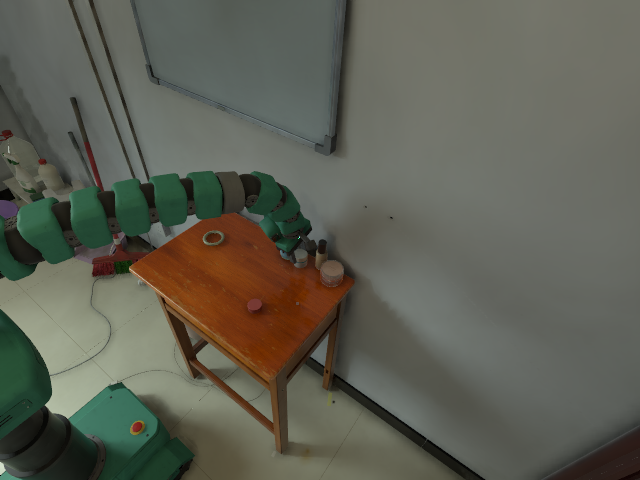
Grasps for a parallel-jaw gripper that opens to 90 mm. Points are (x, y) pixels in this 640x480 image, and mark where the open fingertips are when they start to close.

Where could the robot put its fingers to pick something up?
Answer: [[243, 309], [266, 306]]

